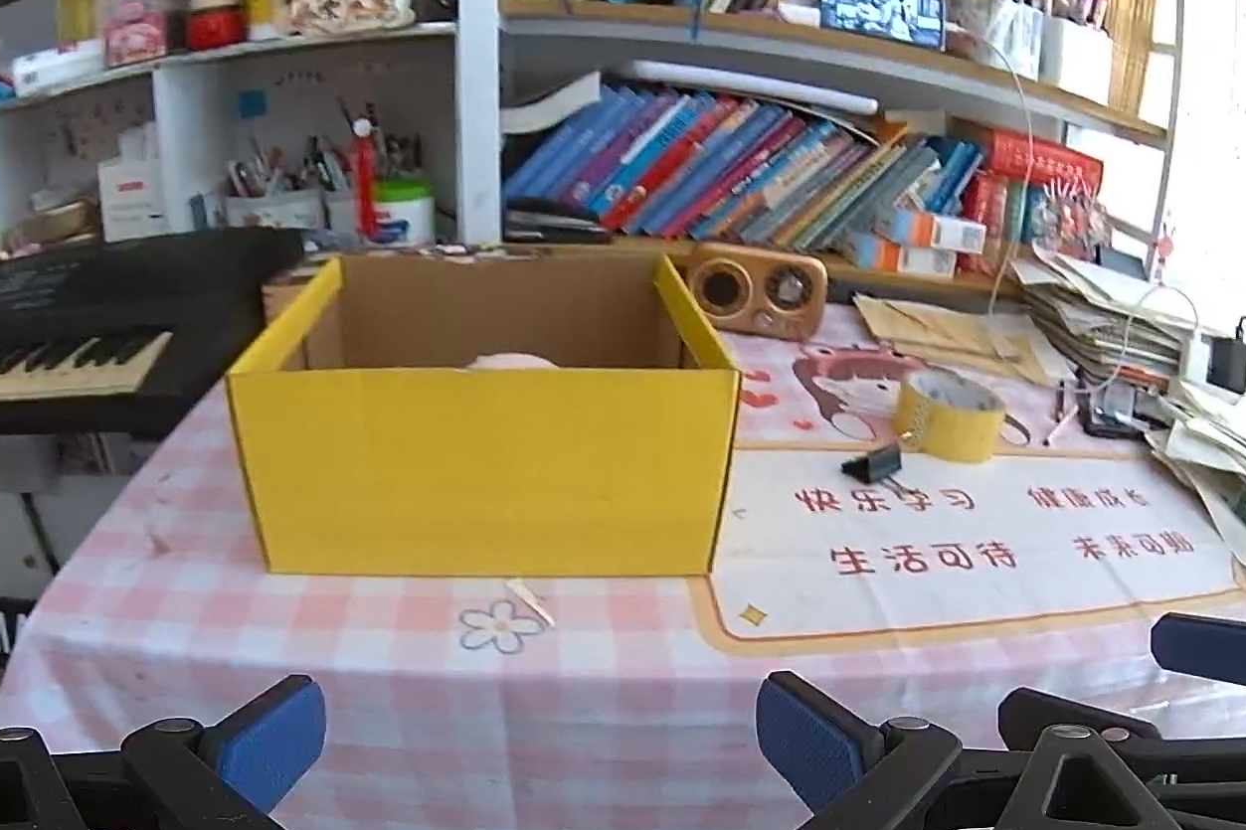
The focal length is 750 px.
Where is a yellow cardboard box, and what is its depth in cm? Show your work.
Position in the image: (389, 456)
Endpoints: (233, 413), (735, 413)
Size in the image = 735 − 233 = 502 px
True size ≈ 23.3 cm
Depth = focal length × true size / size in the image = 750 × 23.3 / 502 = 34.8 cm
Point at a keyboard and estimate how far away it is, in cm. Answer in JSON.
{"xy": [112, 335], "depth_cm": 64.9}
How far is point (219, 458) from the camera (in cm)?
47.9
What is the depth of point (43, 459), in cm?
98.7
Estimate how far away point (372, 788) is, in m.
0.370
